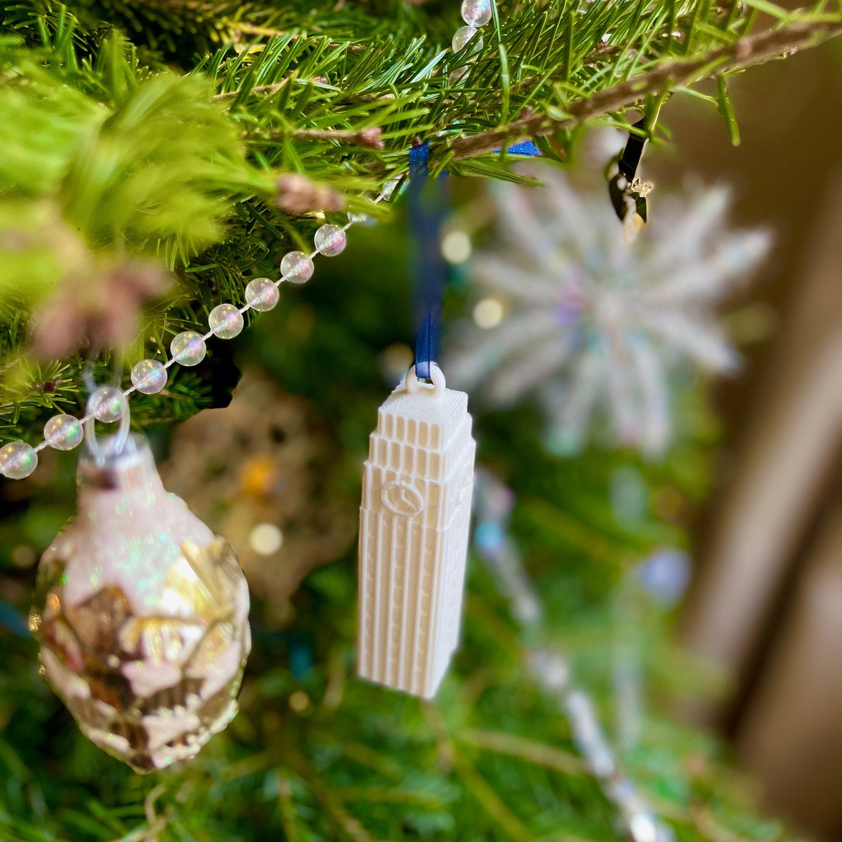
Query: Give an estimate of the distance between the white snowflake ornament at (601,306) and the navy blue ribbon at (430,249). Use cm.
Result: 18.0 centimeters
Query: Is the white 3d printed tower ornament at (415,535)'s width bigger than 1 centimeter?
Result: yes
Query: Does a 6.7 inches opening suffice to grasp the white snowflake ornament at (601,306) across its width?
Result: yes
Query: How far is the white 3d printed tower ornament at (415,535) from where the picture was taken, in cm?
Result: 22.4 centimeters
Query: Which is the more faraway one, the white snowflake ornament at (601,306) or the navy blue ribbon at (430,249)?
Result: the white snowflake ornament
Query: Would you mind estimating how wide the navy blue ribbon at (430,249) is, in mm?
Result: 5 millimeters
